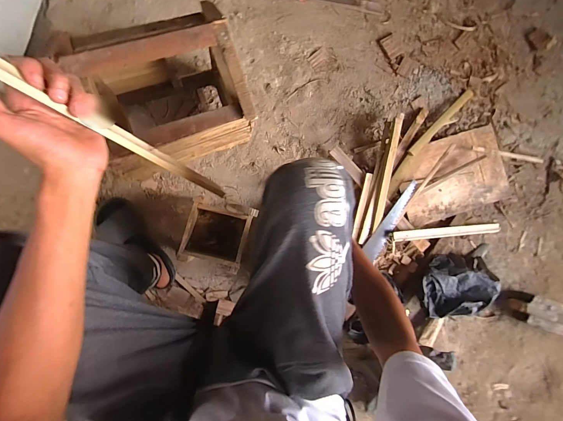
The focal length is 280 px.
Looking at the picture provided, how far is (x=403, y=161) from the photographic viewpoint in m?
0.823

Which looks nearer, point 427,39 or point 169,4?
point 169,4

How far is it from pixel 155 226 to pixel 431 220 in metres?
0.783

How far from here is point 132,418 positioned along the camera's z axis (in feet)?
1.163

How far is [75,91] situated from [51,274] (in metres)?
0.181

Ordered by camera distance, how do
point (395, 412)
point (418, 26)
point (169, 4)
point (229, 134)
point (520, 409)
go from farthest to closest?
point (520, 409) > point (418, 26) > point (169, 4) > point (229, 134) > point (395, 412)

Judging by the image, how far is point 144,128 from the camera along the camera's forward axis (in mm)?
729

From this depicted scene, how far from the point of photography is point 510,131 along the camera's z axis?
87.3cm

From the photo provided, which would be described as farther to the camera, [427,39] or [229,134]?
[427,39]

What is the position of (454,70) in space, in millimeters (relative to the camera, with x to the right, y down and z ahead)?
(518, -422, 841)

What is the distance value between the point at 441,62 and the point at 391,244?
1.868 ft

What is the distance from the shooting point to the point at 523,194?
91.8 cm

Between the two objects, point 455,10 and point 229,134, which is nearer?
point 229,134

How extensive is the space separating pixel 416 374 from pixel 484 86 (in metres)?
0.903

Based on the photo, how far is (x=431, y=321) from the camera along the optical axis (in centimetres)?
81.0

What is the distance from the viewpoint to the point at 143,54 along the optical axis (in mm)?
416

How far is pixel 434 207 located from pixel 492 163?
0.749 ft

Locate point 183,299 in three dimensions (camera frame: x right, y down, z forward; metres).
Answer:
(-0.261, 0.237, 0.745)

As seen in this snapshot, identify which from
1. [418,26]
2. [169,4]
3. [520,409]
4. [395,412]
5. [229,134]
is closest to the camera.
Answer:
[395,412]

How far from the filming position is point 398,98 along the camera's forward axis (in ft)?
2.709

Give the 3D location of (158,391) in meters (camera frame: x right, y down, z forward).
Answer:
(-0.161, 0.237, 0.370)

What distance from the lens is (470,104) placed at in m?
0.855

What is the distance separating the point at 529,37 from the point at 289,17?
30.46 inches
